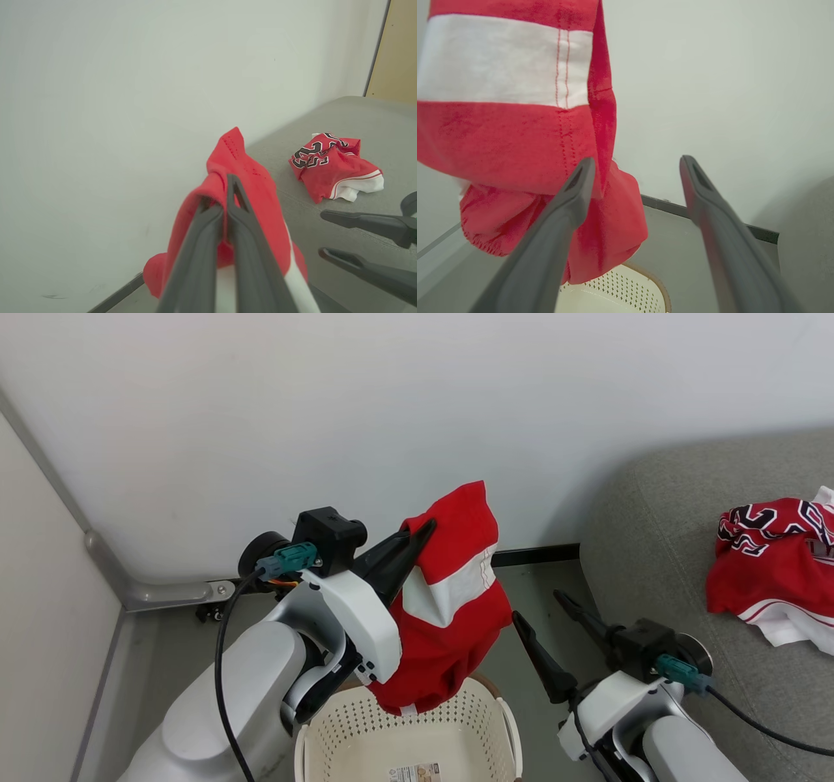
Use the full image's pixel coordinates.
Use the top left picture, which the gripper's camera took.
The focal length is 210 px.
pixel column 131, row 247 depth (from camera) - 24.4 inches
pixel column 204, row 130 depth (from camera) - 25.0 inches
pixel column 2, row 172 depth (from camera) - 14.8 inches
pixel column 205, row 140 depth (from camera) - 25.8 inches
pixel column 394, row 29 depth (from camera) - 54.1 inches
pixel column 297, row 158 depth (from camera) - 19.2 inches
